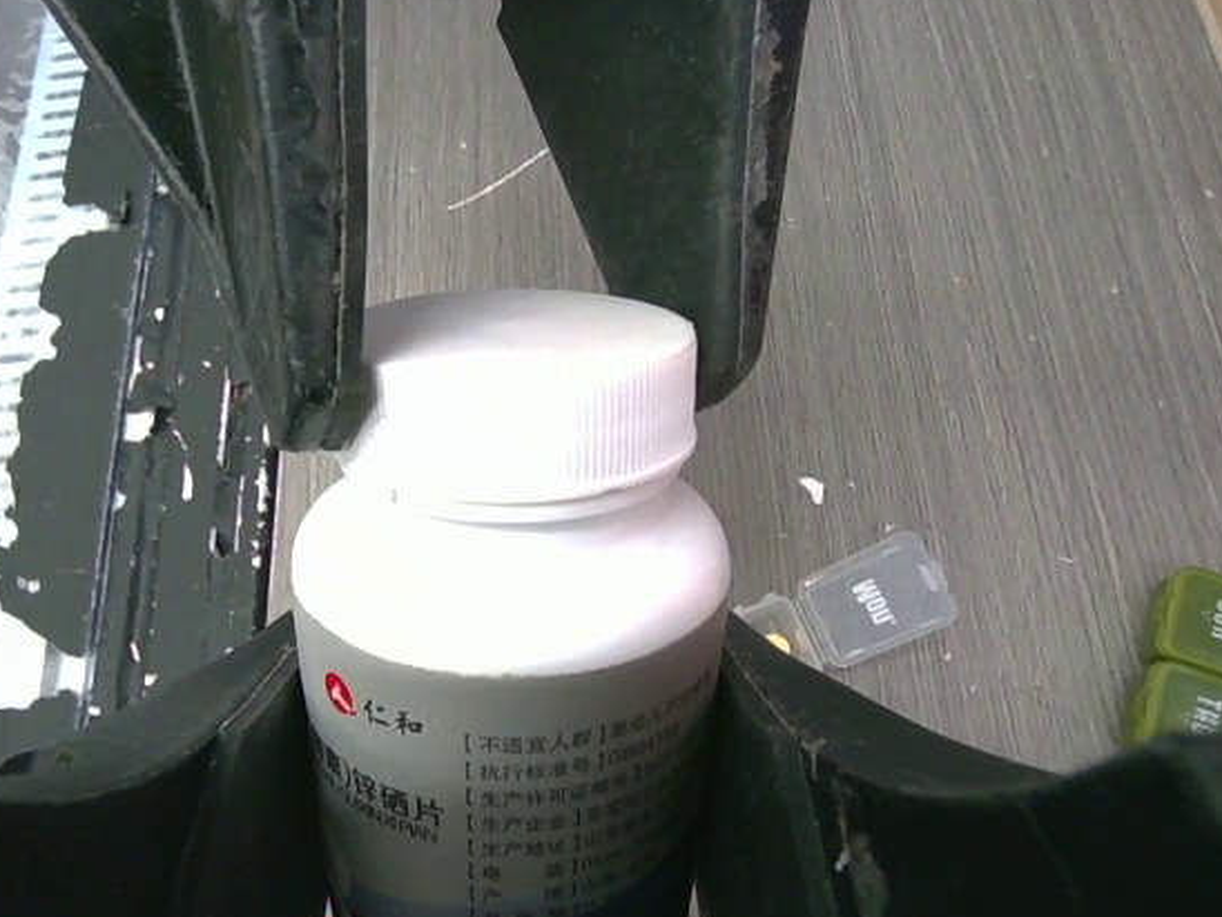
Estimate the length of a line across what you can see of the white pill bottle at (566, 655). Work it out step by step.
Real size ≈ 4.6 cm
Edge pixels: (299, 655), (719, 655)
Apparent size = 719 - 299 = 420 px
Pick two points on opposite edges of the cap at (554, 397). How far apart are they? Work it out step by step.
Real size ≈ 3.3 cm
Edge pixels: (375, 397), (694, 397)
Apparent size = 694 - 375 = 319 px
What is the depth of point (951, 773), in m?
0.068
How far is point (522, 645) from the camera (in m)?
0.084
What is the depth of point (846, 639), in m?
0.256
